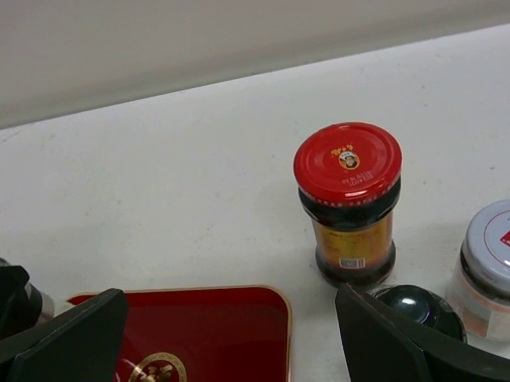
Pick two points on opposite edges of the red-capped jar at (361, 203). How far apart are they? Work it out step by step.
Real span ≈ 6.0 cm
Edge pixels: (302, 203), (396, 203)
Span in pixels = 396 − 302 = 94 px
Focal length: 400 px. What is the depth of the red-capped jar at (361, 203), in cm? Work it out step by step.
Distance = focal length × real span / span in pixels = 400 × 6.0 / 94 = 25.5 cm
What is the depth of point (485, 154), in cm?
37.9
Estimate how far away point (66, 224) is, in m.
0.489
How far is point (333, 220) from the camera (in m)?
0.255
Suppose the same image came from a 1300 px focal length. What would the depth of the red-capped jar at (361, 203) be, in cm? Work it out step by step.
Distance = focal length × real span / span in pixels = 1300 × 6.0 / 94 = 83.0 cm
